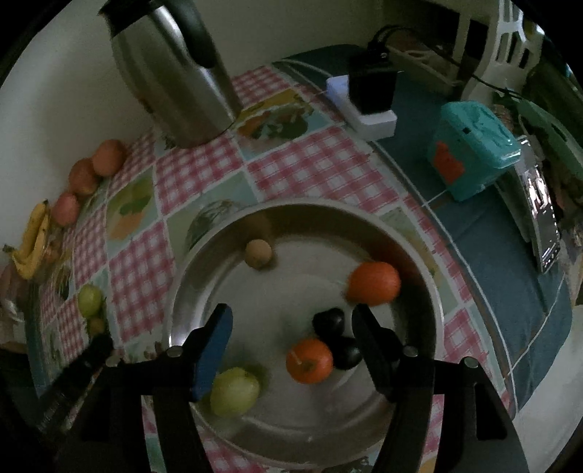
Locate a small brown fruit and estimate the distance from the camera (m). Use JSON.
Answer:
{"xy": [258, 253], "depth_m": 0.187}

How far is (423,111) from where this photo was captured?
0.768 feet

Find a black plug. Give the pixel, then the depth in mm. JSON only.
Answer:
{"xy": [368, 98], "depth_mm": 183}

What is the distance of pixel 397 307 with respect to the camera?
0.168m

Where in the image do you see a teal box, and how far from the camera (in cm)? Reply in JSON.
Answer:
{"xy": [470, 149], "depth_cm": 13.1}

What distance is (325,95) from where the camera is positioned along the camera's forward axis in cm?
26.4

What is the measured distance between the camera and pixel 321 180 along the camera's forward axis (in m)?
0.222

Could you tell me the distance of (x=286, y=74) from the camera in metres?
0.298

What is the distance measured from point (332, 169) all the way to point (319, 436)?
0.860ft

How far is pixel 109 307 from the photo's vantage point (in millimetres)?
227

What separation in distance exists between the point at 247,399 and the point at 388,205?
216 millimetres

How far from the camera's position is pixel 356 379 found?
161mm

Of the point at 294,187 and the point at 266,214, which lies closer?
the point at 266,214

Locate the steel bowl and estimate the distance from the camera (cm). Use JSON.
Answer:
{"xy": [310, 209], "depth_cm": 18.4}

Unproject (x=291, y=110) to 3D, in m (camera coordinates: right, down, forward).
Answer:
(0.001, -0.190, 0.263)

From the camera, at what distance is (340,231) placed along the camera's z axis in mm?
187

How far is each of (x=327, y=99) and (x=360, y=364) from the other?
0.323 meters

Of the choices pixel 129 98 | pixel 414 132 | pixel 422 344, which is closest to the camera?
pixel 422 344

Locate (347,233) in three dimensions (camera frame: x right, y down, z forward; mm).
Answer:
(48, -13, 185)

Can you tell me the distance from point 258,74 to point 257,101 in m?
0.101

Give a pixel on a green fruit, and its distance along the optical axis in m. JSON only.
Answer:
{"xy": [235, 391], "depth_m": 0.149}

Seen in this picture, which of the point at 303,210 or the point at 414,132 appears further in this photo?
the point at 414,132

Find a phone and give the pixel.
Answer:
[543, 222]
